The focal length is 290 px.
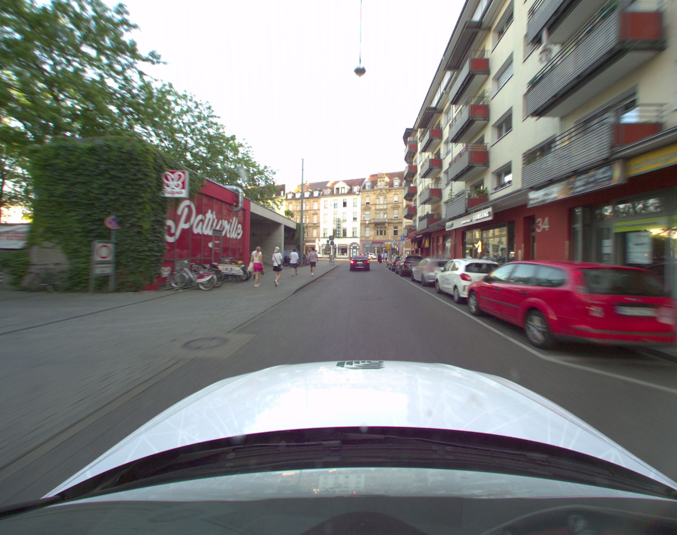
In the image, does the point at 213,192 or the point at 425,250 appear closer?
the point at 213,192

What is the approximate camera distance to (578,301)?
4.05m

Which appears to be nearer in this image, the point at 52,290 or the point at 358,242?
the point at 52,290

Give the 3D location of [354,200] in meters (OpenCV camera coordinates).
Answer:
(4.27, -16.59, 71.69)

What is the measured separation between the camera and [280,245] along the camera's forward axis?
94.9 ft

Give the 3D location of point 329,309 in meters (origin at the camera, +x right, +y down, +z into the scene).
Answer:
(-0.21, 1.16, 8.17)

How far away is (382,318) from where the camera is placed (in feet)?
22.8

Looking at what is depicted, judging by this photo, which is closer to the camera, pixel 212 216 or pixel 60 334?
pixel 60 334

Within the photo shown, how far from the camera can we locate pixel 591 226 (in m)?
9.62

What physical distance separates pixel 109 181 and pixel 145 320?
6.42 metres

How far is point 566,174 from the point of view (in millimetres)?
8539

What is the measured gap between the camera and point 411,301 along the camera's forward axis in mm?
9320

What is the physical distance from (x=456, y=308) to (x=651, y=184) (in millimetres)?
6041

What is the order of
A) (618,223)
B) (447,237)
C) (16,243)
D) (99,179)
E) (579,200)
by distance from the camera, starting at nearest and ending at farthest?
(618,223) → (579,200) → (99,179) → (16,243) → (447,237)

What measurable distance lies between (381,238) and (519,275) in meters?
63.8

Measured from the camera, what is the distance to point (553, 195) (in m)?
9.22

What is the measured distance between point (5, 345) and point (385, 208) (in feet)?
218

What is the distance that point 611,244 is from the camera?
850 centimetres

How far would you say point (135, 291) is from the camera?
10.6m

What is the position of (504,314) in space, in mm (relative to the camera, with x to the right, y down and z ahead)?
(3484, 968, 5876)

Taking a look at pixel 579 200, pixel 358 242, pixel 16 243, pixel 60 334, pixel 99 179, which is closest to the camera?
pixel 60 334

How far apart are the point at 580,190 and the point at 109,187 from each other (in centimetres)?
1531

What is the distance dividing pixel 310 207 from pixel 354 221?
45.3ft
